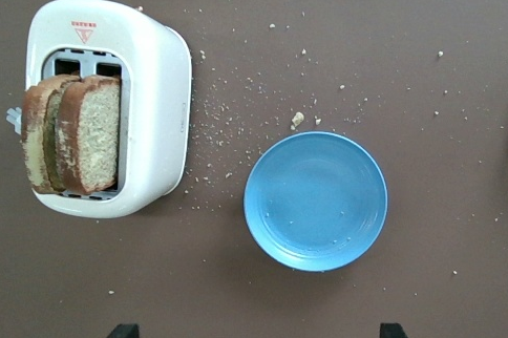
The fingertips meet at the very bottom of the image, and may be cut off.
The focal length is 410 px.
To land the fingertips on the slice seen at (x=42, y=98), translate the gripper 0.197 meters left, 0.114 meters up and 0.187 meters forward.
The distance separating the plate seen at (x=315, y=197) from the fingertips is 0.421 meters.
